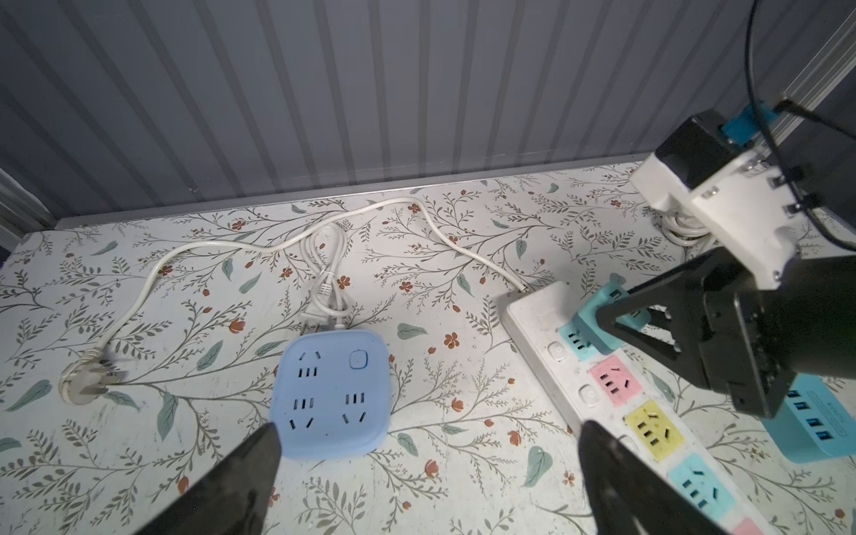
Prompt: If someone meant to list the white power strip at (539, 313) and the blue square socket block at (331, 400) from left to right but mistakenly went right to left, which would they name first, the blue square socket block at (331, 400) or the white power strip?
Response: the white power strip

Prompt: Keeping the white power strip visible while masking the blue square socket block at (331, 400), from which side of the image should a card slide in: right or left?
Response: left

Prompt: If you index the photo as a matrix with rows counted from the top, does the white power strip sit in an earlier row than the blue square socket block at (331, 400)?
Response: yes

